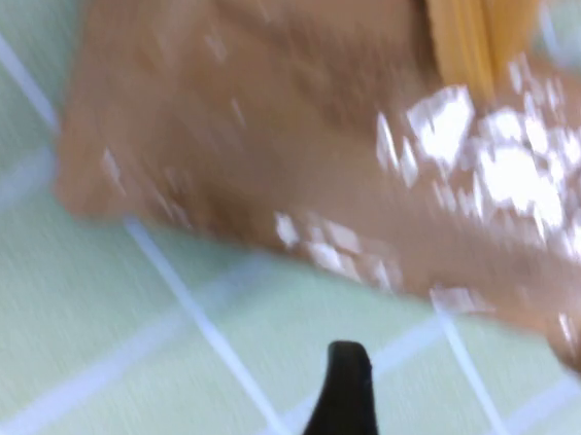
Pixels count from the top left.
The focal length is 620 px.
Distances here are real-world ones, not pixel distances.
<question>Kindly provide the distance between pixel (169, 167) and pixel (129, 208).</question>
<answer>Estimated: 1.2 cm.</answer>
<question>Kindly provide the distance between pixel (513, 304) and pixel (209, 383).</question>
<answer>Estimated: 7.8 cm.</answer>
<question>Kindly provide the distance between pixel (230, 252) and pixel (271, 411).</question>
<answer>Estimated: 4.4 cm.</answer>
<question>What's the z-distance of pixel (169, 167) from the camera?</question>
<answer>The depth is 12.4 cm.</answer>
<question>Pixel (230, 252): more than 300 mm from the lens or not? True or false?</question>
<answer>False</answer>
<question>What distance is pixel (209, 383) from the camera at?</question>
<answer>14.5 cm or so.</answer>
